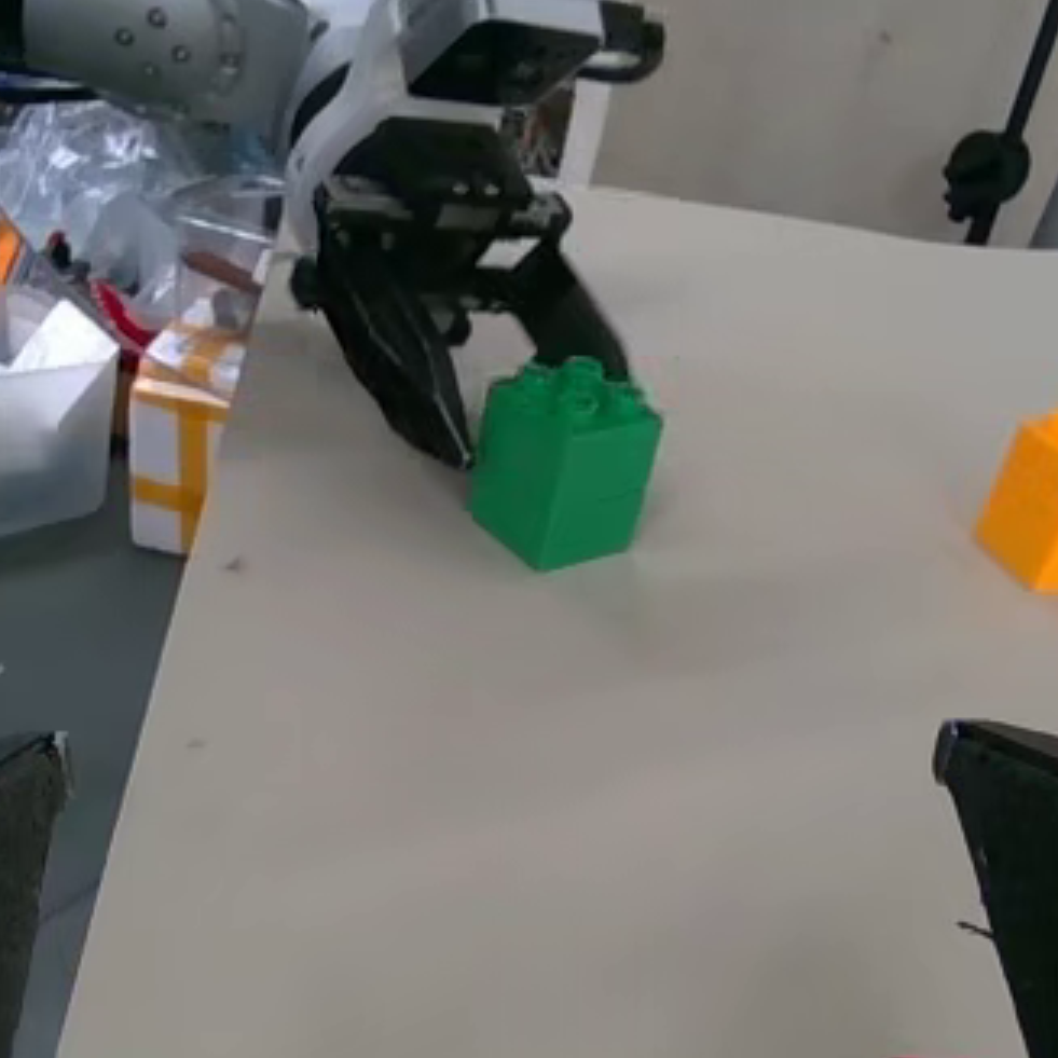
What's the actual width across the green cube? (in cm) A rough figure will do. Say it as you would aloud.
four centimetres
